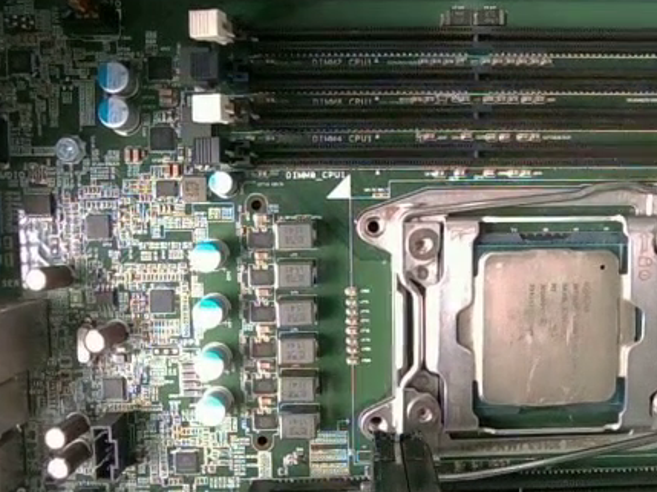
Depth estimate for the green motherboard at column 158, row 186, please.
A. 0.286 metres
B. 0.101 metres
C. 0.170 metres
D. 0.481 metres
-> C. 0.170 metres
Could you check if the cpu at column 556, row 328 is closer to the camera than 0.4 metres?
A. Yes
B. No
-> A. Yes
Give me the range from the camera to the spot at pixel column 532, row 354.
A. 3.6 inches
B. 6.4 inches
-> B. 6.4 inches
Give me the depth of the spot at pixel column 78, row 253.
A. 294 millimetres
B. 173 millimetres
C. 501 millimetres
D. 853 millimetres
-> B. 173 millimetres
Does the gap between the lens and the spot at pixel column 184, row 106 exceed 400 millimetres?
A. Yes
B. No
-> B. No
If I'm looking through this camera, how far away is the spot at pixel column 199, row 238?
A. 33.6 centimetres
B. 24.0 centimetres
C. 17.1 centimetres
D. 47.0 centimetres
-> C. 17.1 centimetres
